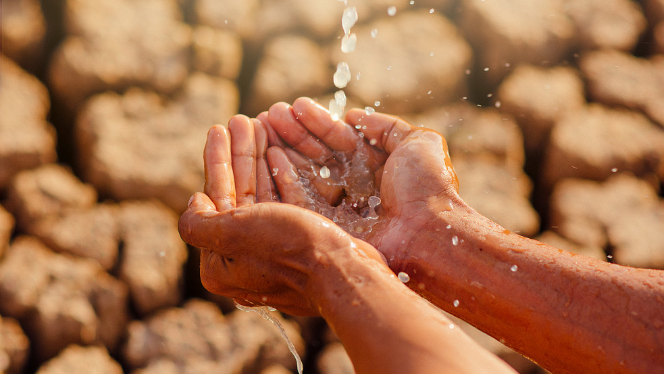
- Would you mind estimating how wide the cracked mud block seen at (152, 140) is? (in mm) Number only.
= 200
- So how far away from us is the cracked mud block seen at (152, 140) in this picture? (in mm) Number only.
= 605
